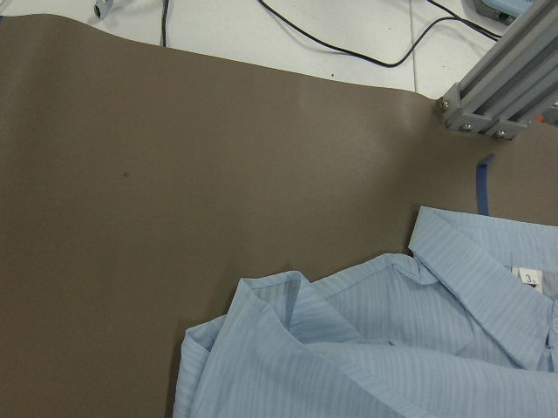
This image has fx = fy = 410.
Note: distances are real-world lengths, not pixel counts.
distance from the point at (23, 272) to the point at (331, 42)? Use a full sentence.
The 3D distance between the point at (23, 272) and the point at (331, 42) comes to 42.6 cm.
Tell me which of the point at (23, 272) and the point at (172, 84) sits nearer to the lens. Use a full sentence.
Of the point at (23, 272) and the point at (172, 84), the one in front from the camera's view is the point at (23, 272).
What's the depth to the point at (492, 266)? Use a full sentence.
The point at (492, 266) is at a depth of 30.8 cm.
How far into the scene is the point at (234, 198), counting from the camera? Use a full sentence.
The camera sees the point at (234, 198) at a depth of 29.3 cm.
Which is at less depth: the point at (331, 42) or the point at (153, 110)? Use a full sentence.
Of the point at (331, 42) and the point at (153, 110), the shallower in depth is the point at (153, 110).
